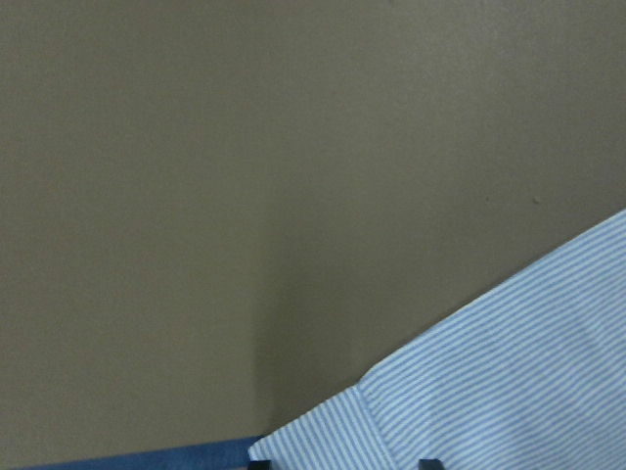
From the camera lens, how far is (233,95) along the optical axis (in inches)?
6.28

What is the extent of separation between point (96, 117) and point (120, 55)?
0.075 feet

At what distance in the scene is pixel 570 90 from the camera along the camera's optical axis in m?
0.182

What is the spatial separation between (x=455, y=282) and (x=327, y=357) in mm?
56

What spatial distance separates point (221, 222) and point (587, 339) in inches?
5.83

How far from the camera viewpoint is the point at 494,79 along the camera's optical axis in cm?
17.6

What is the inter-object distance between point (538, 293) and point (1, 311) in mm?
191

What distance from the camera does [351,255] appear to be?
16.6cm

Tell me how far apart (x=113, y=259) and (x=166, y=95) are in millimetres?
59

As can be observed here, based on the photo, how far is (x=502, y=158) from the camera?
0.579 feet

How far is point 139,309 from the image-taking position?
15.3cm

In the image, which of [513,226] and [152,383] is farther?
[513,226]

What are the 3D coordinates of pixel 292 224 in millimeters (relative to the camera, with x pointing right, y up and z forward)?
(-7, 5, 162)

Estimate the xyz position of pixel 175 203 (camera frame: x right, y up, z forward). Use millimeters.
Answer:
(-47, 12, 156)

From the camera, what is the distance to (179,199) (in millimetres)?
156

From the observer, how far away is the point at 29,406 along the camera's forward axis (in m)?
0.147

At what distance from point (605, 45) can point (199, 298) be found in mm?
190

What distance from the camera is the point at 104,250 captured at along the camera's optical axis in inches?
5.98

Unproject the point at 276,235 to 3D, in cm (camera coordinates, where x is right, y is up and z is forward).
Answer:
(-1.3, 0.1, 16.1)
